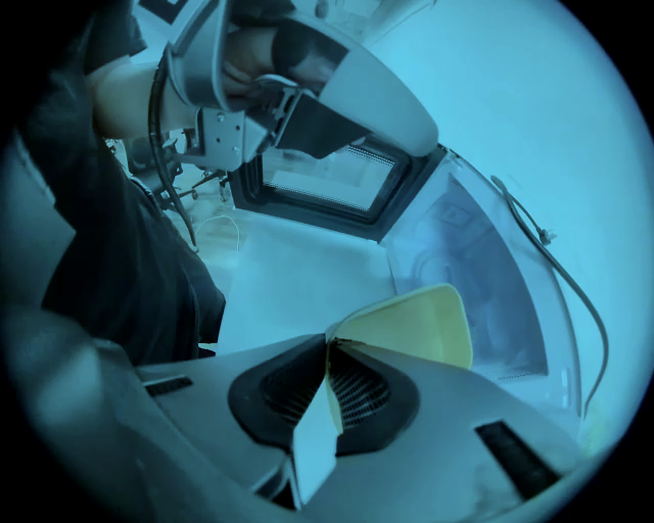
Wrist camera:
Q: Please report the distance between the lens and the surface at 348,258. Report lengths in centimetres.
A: Around 31.6 centimetres.
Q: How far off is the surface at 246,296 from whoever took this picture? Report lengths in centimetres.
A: Around 23.9 centimetres.
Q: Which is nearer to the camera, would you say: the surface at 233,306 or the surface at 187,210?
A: The surface at 233,306.
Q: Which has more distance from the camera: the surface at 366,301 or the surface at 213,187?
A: The surface at 213,187.
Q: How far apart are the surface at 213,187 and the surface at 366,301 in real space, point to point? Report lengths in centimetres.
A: Around 172.4 centimetres.
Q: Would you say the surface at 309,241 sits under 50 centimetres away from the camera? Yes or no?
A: Yes.
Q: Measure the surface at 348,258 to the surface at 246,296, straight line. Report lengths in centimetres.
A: Around 20.6 centimetres.
